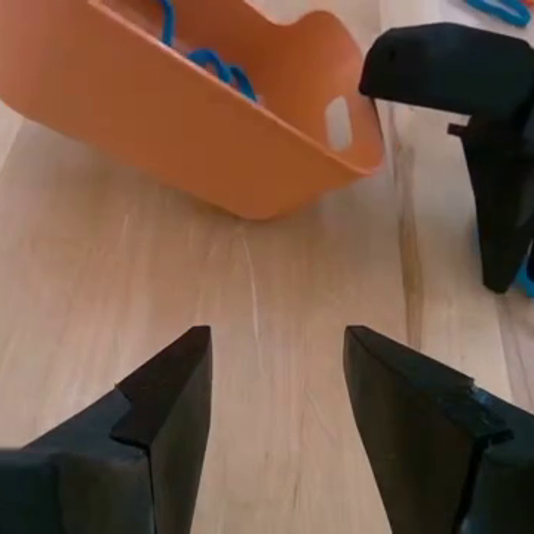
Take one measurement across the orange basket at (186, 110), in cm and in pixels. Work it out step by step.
Physical span ≈ 14.0 cm
Edge pixels: (15, 109), (374, 109)
Apparent span = 374 - 15 = 359 px
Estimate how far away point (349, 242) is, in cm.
22.7
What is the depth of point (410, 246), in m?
0.234
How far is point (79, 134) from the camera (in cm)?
16.5
